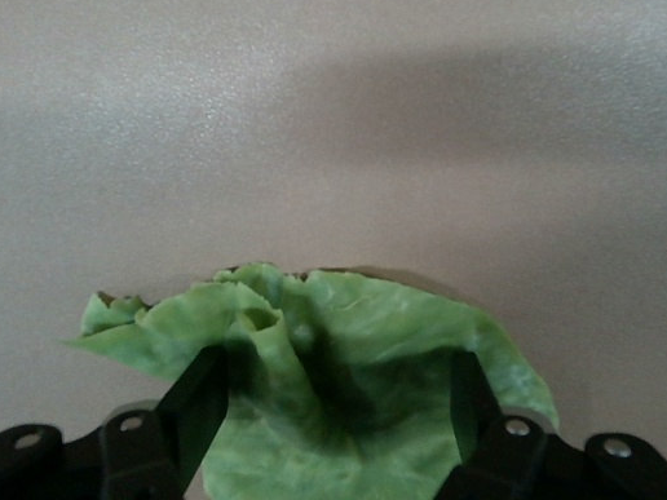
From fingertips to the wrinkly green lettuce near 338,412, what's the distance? 0.013 meters.
